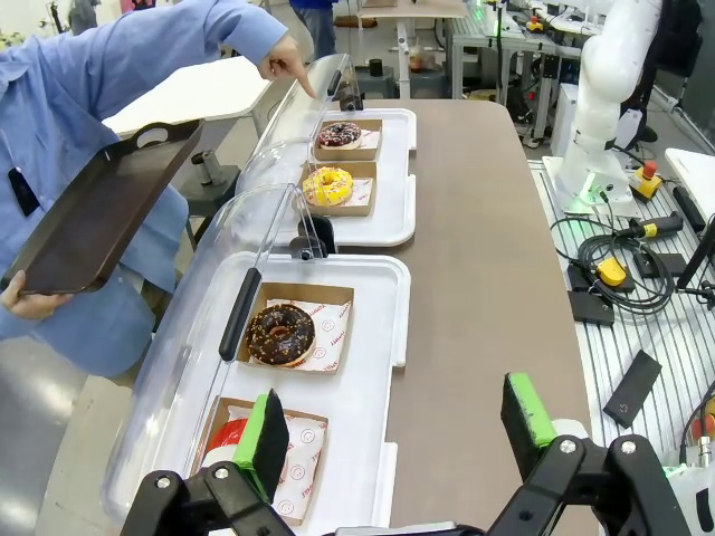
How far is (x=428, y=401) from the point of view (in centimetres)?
47.5

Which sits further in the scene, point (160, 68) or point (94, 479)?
point (94, 479)

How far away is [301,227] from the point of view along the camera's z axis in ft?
1.904

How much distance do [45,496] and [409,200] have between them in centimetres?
176.8

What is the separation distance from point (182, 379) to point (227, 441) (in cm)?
13.2

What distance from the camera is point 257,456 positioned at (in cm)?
10.8

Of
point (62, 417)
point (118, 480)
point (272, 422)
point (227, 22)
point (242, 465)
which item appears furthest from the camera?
point (62, 417)

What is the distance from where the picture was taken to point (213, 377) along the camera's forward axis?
1.644 ft

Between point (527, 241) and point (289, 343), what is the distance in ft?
1.364

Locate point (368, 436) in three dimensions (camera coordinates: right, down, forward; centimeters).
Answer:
(1.3, 18.9, 44.6)

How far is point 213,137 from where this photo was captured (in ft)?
8.690

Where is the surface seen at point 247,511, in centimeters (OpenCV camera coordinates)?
(-2.6, 5.6, 8.2)

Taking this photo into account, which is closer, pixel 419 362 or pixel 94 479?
pixel 419 362

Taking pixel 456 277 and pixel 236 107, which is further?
pixel 236 107

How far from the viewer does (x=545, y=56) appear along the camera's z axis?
187.8 centimetres

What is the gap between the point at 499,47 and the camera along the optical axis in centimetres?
177.9

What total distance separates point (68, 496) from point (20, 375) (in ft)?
2.608

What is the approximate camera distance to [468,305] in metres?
0.564

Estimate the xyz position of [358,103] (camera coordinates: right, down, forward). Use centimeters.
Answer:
(0.2, -40.8, 90.9)

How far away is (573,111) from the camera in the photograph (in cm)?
183.3

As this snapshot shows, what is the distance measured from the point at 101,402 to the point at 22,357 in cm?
71.4

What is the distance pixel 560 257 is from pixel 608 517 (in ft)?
2.651

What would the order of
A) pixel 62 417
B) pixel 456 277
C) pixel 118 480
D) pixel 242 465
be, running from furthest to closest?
pixel 62 417, pixel 456 277, pixel 118 480, pixel 242 465
